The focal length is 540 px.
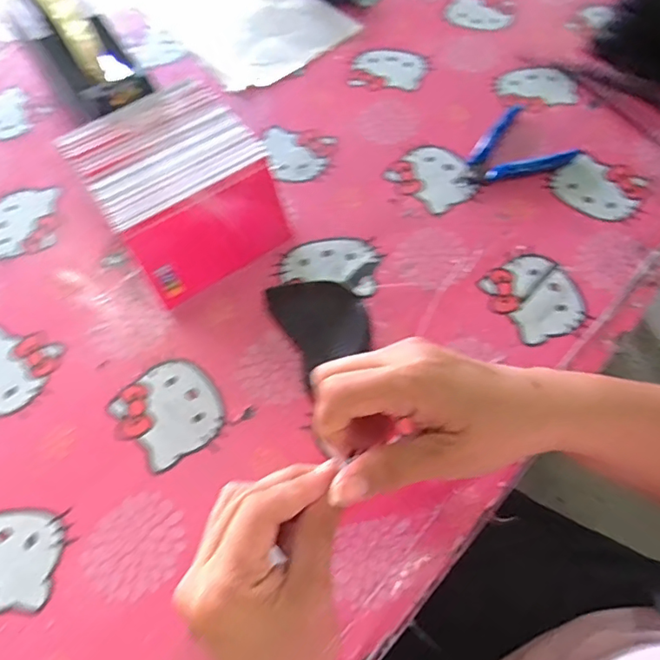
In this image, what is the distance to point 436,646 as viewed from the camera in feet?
1.393

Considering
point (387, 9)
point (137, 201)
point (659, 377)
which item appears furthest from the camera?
point (659, 377)

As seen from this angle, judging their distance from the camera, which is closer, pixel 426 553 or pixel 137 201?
pixel 426 553

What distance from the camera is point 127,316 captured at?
449mm

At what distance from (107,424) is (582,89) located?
564 millimetres

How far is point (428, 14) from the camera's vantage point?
0.641 meters

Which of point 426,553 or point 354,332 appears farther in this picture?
point 354,332

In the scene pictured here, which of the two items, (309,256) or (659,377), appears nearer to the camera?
(309,256)

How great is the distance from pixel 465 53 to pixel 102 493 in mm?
570

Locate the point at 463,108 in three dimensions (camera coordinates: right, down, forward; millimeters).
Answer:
(141, -234, 574)

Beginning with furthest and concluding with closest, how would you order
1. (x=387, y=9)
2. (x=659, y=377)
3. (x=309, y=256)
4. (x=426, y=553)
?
(x=659, y=377) → (x=387, y=9) → (x=309, y=256) → (x=426, y=553)

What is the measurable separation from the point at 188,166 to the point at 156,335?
0.138 metres

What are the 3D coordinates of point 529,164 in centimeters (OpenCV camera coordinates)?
(18.7, -15.5, 51.1)

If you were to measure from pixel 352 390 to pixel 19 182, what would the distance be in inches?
18.07

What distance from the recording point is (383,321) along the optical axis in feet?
1.456

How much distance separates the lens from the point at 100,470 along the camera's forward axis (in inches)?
15.33

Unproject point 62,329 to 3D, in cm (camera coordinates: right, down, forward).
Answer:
(-22.0, 0.0, 44.7)

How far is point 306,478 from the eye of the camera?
9.57 inches

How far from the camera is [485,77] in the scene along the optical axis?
58.4cm

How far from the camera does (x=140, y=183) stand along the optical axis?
0.426 meters

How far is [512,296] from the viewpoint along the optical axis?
17.83 inches

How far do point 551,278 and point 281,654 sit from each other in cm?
36.4

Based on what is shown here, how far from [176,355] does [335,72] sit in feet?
1.202
